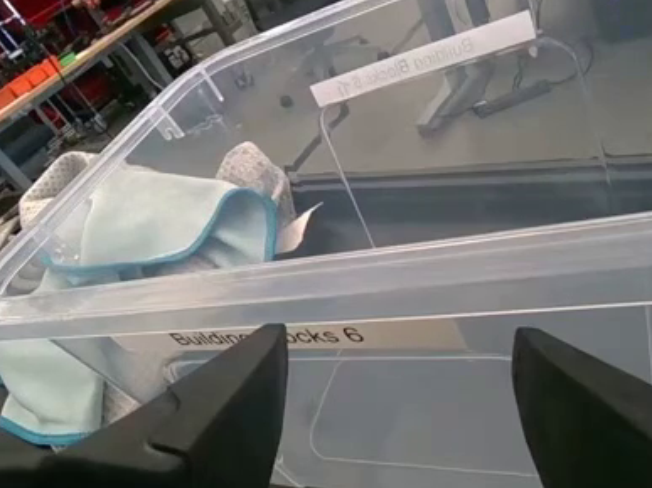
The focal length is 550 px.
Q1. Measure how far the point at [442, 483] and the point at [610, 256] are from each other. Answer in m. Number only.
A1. 0.143

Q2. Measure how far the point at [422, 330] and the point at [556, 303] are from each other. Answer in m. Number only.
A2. 0.039

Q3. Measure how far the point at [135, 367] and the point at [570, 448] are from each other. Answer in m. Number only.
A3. 0.170

